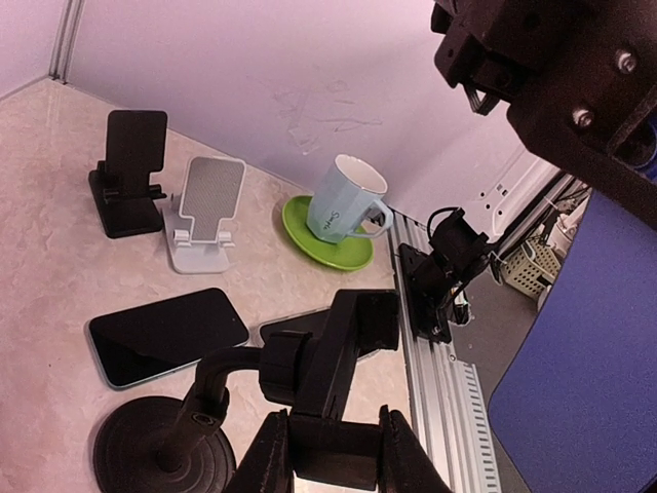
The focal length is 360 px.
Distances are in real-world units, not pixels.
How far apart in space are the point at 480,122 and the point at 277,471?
0.68m

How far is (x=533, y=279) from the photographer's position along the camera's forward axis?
0.74 meters

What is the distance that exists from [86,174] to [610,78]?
0.50 meters

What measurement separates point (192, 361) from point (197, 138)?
0.48m

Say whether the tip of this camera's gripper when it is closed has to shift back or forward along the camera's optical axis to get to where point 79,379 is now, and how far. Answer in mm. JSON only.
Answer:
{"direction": "forward", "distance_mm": 137}

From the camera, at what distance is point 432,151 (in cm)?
65.0

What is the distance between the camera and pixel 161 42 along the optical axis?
520 millimetres

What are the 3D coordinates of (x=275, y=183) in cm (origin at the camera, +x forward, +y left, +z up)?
(58.8, 8.9, 10.5)

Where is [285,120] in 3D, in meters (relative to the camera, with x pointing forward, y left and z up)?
(0.621, 0.078, 0.226)

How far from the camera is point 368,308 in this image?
13.7 centimetres

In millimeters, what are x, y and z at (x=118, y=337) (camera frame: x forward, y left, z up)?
(272, 183, -78)

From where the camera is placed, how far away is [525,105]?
0.10 metres

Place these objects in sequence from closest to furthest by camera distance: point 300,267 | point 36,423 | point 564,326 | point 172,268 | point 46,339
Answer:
point 564,326
point 36,423
point 46,339
point 172,268
point 300,267

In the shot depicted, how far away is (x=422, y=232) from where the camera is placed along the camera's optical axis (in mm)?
728

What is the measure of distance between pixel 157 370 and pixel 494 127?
656 millimetres

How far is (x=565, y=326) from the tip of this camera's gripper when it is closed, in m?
0.08

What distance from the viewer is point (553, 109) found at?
3.36 inches

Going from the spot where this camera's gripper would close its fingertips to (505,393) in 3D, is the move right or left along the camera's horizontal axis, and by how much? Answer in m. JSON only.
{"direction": "right", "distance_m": 0.066}

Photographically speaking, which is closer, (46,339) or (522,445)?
(522,445)

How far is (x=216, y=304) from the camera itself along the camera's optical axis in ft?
1.15

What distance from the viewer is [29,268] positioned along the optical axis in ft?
0.86

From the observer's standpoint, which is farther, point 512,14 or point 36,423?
point 36,423

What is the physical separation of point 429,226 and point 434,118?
0.22 metres

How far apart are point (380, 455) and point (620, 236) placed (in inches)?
3.46

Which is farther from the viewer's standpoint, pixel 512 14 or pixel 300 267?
pixel 300 267

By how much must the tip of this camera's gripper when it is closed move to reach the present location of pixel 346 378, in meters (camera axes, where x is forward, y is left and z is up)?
(0.020, -0.004, 0.007)

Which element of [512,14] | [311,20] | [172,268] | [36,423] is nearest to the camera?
[512,14]
